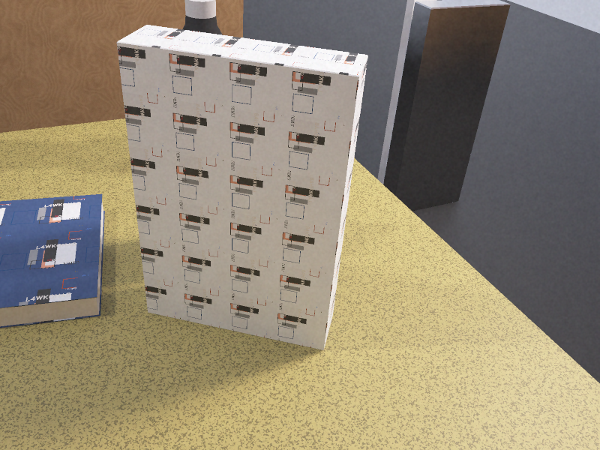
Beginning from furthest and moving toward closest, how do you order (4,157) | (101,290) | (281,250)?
(4,157) > (101,290) > (281,250)

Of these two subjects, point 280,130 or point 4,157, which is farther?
point 4,157

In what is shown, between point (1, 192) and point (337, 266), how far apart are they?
53.0 centimetres

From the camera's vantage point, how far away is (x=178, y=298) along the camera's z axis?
0.608 m

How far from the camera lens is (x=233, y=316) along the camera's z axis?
1.984 feet

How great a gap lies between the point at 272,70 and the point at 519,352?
1.339 ft

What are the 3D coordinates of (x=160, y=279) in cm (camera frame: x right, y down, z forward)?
(-14.7, 5.7, 59.9)

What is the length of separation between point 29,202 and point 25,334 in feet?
0.716

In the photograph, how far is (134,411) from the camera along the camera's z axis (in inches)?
20.66

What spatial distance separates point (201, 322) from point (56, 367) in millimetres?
150

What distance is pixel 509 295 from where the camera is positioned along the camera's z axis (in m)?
2.010

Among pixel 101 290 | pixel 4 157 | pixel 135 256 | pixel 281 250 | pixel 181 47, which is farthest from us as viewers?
pixel 4 157

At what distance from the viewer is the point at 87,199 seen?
761 millimetres

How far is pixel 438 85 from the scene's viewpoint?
2.109 meters

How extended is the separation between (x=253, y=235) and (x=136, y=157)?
0.130 metres

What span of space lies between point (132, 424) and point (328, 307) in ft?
0.696

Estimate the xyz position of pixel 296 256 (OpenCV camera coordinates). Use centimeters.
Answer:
(-0.3, 3.0, 54.1)

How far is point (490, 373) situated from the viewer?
592mm

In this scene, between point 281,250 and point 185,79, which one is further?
point 281,250

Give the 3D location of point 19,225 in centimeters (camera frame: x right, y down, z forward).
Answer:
(-34.8, 0.0, 70.2)

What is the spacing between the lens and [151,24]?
1.277 meters

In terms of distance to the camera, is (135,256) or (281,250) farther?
(135,256)

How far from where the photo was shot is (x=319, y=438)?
0.514m
